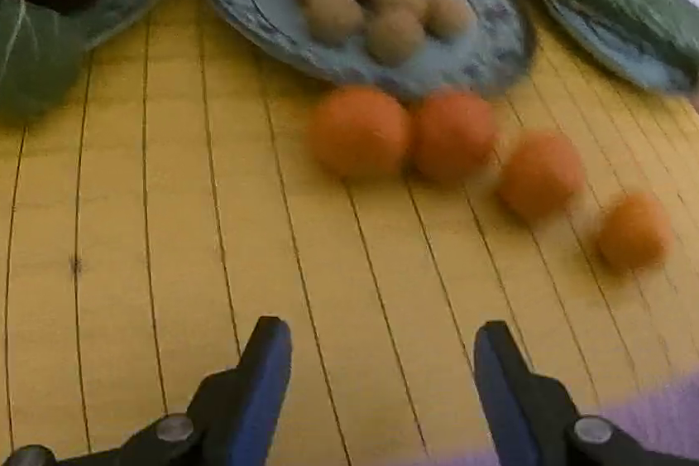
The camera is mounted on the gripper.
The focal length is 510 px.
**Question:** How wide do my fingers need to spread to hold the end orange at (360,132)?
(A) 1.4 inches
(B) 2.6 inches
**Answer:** (A) 1.4 inches

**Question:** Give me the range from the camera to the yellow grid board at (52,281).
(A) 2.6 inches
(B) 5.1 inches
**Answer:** (B) 5.1 inches

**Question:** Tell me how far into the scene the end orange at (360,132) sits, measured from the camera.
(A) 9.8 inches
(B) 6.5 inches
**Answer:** (B) 6.5 inches

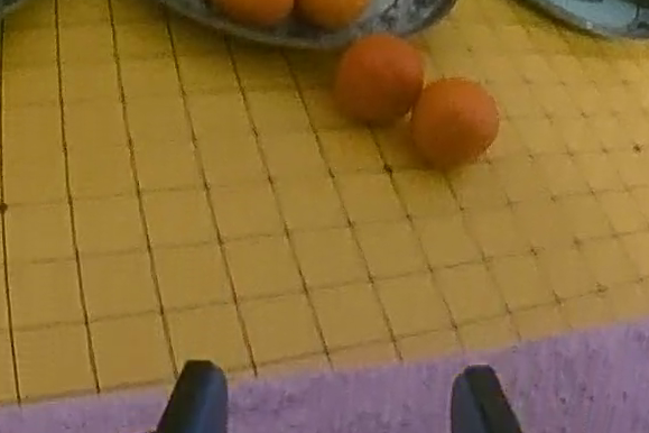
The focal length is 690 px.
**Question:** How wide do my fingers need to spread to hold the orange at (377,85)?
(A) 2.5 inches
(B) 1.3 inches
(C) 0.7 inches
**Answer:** (B) 1.3 inches

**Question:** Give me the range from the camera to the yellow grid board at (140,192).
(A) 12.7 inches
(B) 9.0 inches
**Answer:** (B) 9.0 inches

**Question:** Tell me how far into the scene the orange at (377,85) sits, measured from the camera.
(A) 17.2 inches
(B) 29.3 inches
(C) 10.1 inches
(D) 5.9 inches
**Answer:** (C) 10.1 inches

